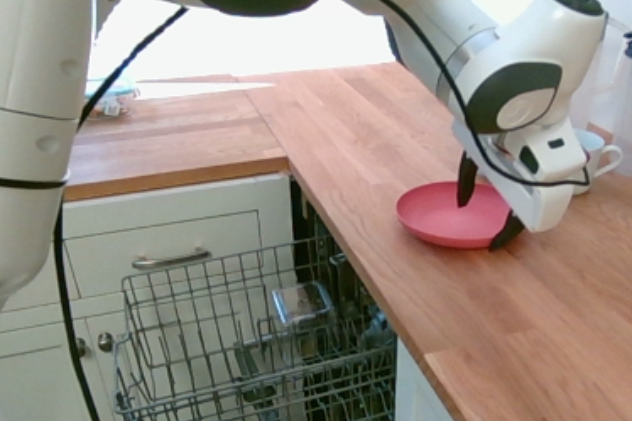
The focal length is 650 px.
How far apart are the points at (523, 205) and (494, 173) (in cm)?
6.3
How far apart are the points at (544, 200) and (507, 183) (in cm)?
7.2
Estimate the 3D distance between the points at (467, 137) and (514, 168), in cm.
9.7
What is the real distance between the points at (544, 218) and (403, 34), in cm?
26.2
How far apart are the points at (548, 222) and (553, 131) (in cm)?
10.5
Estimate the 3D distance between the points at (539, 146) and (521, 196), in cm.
7.6
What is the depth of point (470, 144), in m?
0.842
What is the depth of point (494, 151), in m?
0.800
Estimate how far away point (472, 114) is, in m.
0.629
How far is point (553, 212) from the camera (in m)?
0.753
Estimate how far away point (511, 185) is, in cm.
78.7
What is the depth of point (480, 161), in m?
0.831
